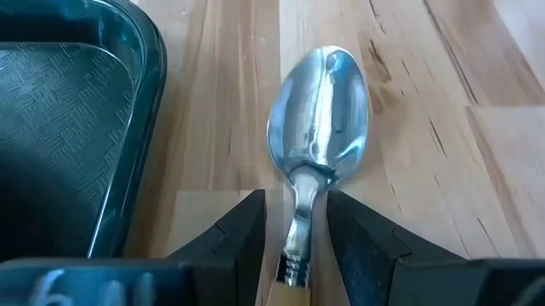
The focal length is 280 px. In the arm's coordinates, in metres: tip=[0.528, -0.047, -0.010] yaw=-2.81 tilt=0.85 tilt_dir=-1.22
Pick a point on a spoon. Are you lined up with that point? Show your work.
Spoon: at (317, 137)
Where the gripper would land if it went straight down: (299, 203)
Offset right in the image ~ 0.007 m
Offset up in the image ~ 0.019 m
Image right, in the arm's axes = (cos(yaw), sin(yaw)) = (cos(-2.81), sin(-2.81)) = (-0.946, -0.326)
Image up, in the arm's axes = (-sin(yaw), cos(yaw)) = (0.326, -0.946)
Move = offset right * image right + offset up * image up = 0.007 * (-0.946, -0.326) + 0.019 * (0.326, -0.946) = (0.000, -0.020) m
Target = tip + move = (0.528, -0.047) + (0.000, -0.020) = (0.528, -0.067) m
Distance to move = sqrt(0.000**2 + (-0.020)**2) = 0.02000 m
Lined up (within 0.02 m)? 0.02000 >= 0.02, so no
